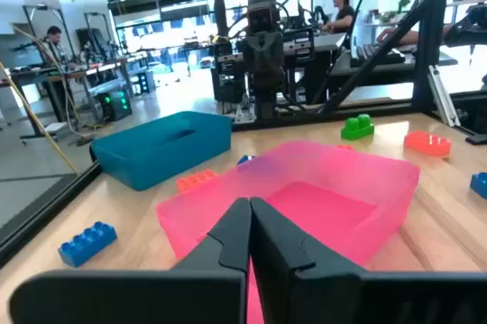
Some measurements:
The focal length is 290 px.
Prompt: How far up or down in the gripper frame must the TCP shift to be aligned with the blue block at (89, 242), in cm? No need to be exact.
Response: Down 16 cm.

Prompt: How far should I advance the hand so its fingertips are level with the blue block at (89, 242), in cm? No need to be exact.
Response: 21 cm.

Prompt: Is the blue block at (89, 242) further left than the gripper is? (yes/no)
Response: Yes.

